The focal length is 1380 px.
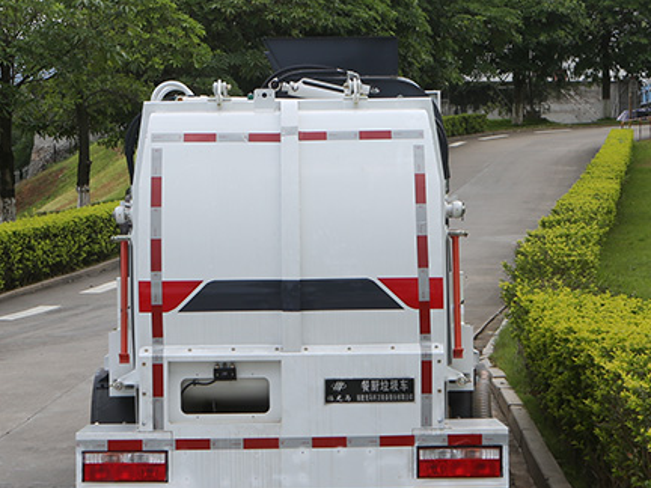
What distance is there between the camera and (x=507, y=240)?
30.2 m

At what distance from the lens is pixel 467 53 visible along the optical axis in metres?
69.5

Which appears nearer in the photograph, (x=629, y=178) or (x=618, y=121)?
(x=629, y=178)

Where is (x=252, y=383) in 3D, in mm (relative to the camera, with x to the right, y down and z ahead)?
(-435, 830, 8190)

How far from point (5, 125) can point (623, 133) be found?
2492 centimetres

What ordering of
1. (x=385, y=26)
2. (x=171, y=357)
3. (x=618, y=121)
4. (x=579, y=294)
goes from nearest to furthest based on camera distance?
(x=171, y=357)
(x=579, y=294)
(x=385, y=26)
(x=618, y=121)

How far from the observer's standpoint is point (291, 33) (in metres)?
43.7

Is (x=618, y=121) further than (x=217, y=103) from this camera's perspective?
Yes

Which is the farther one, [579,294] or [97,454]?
[579,294]

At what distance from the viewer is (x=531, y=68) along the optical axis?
72807 millimetres

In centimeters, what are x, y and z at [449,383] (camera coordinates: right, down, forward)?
(78, 87, 862)

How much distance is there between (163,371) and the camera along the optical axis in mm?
8055

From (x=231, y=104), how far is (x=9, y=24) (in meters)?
24.1

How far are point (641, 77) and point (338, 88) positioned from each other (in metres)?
68.3

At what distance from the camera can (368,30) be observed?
47.6 meters

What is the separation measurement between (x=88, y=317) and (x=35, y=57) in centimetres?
1006

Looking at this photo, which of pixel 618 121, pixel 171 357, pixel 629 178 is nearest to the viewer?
pixel 171 357

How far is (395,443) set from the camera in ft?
26.6

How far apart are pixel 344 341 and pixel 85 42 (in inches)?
951

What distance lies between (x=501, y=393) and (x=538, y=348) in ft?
7.97

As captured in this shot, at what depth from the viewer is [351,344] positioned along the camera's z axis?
8.13m

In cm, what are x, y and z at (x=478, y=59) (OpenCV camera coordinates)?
(795, -960, 7219)

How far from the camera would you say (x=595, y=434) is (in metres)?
8.87
